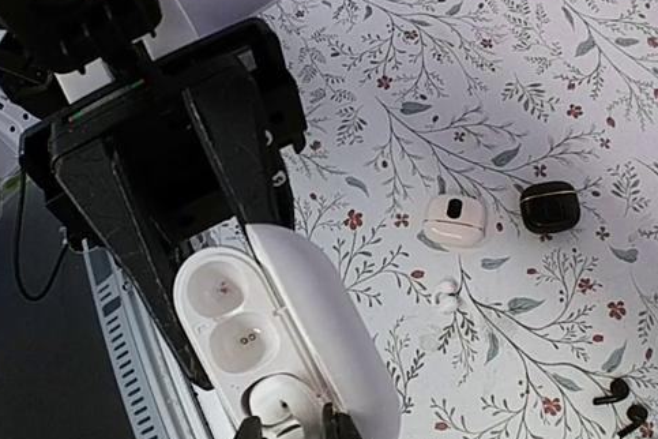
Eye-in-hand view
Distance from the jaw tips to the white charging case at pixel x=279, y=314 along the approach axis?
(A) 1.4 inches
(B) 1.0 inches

(B)

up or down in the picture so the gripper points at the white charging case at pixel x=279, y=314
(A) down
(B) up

(B)

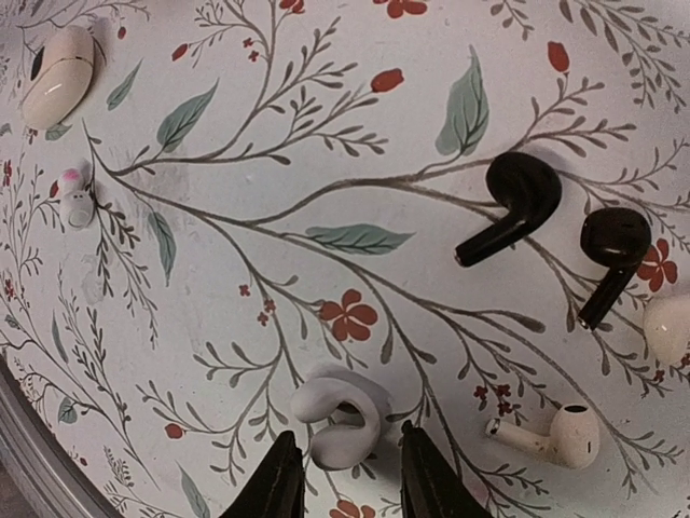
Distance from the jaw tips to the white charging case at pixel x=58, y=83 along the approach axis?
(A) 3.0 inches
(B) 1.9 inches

(A)

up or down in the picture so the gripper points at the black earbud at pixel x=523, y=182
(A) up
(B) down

(A)

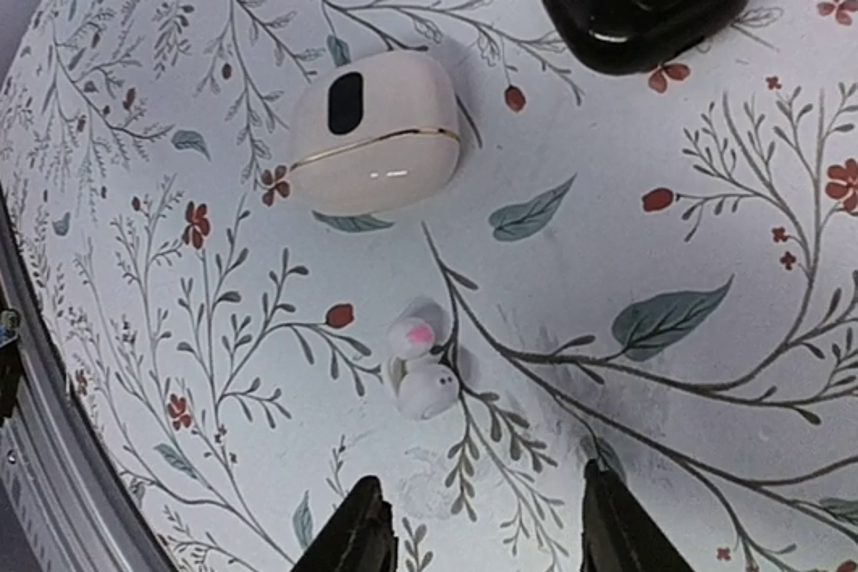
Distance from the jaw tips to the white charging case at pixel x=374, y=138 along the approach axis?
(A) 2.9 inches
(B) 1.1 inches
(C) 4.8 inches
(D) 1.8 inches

(A)

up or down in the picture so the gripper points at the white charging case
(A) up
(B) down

(A)

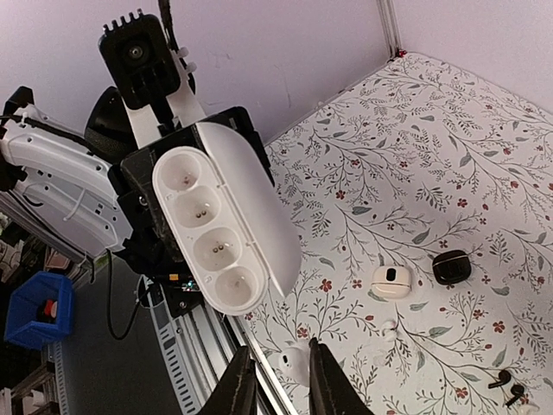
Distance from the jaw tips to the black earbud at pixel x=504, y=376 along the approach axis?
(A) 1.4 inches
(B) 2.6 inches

(B)

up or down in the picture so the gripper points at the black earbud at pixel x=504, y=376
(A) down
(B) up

(A)

